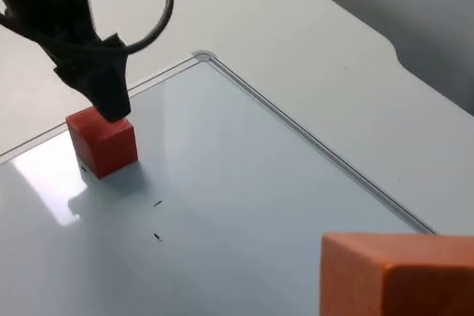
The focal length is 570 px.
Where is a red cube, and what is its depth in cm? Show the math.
Position in the image: (104, 145)
Edge pixels: (91, 107), (116, 170)
Apparent span = √((116 - 91)² + (170 - 107)²) = 68 px
Real span ≈ 6.8 cm
Depth = focal length · real span / apparent span = 570 · 6.8 / 68 = 57.0 cm
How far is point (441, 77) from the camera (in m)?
0.81
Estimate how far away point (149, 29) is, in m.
0.76
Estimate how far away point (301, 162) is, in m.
0.64
